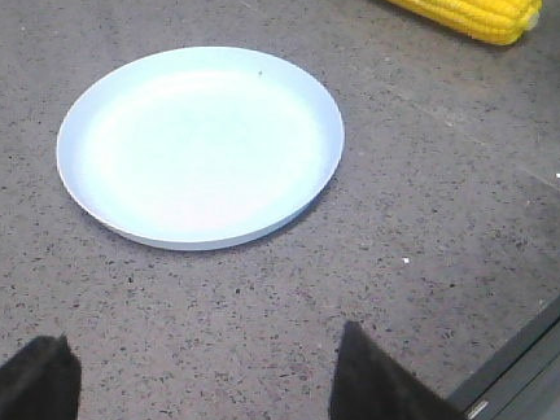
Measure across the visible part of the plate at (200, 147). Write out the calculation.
Physical size ~ 18.0 cm
Edge pixels: (57, 148), (341, 148)
Size in pixels = 341 - 57 = 284 px
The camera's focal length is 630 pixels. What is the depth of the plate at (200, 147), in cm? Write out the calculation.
Distance = focal length * physical size / size in pixels = 630 * 18.0 / 284 = 39.9 cm
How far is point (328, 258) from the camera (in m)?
0.357
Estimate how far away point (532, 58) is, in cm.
44.9
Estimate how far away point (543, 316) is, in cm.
32.9
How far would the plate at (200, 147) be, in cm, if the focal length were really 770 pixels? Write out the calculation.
Distance = focal length * physical size / size in pixels = 770 * 18.0 / 284 = 48.8 cm
